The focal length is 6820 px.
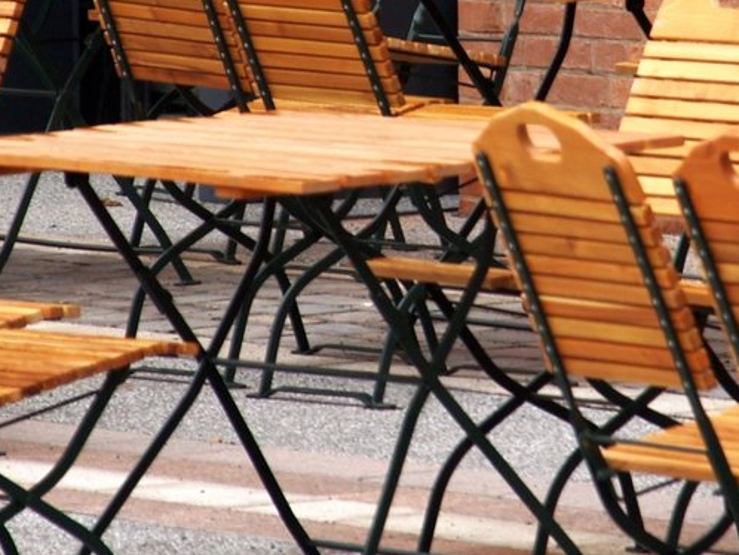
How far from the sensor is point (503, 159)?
1044 centimetres

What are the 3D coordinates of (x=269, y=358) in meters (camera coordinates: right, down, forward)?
(-0.25, 0.20, 16.72)

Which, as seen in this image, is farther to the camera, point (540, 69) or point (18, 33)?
point (540, 69)

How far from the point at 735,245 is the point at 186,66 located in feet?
24.2

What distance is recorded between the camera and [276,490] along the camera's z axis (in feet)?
41.9

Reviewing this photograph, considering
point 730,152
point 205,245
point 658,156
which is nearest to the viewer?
point 730,152

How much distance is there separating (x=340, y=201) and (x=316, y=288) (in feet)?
10.1

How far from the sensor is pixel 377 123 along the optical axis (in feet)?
44.6

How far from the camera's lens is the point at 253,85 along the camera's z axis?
16897 millimetres

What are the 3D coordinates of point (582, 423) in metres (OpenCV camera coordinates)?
(0.33, 0.23, 10.71)

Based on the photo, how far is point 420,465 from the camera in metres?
14.9

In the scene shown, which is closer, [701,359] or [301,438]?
[701,359]

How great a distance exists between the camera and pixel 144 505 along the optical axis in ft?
46.3

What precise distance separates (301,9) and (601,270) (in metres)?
5.99

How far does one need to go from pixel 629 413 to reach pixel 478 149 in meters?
2.49

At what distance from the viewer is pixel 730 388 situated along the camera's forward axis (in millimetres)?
12773

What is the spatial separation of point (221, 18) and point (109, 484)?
9.02ft

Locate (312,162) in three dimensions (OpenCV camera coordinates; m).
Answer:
(-0.10, -0.20, 11.98)

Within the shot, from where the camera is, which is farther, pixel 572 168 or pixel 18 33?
pixel 18 33

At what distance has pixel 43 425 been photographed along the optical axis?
15786 millimetres

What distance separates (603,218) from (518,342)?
7692mm

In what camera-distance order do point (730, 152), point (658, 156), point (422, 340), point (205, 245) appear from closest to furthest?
point (730, 152), point (658, 156), point (422, 340), point (205, 245)

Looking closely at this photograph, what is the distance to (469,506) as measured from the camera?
1414cm
